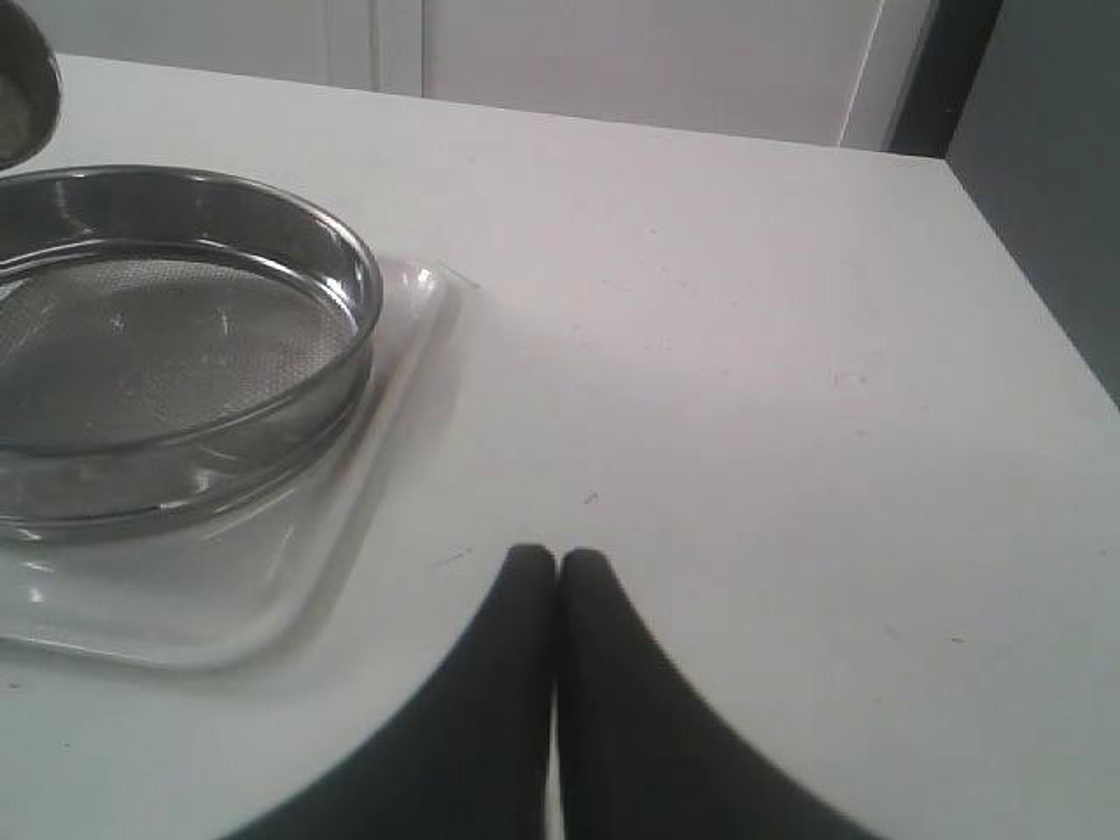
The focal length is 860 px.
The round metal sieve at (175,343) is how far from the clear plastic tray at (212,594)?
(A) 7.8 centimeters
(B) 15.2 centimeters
(B)
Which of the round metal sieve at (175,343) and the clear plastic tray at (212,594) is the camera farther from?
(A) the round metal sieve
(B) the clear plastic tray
(A)
